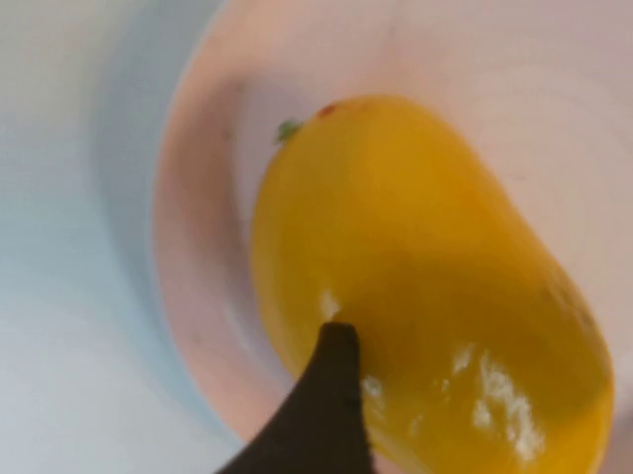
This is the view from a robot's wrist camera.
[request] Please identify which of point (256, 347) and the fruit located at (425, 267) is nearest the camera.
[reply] the fruit located at (425, 267)
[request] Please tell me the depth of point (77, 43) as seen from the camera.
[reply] approximately 16.5 centimetres
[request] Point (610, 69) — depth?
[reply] approximately 15.3 centimetres
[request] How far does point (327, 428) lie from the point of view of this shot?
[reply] approximately 8.0 centimetres
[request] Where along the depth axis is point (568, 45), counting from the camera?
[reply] approximately 15.2 centimetres
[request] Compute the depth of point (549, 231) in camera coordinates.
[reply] approximately 17.0 centimetres
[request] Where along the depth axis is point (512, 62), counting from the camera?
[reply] approximately 15.5 centimetres
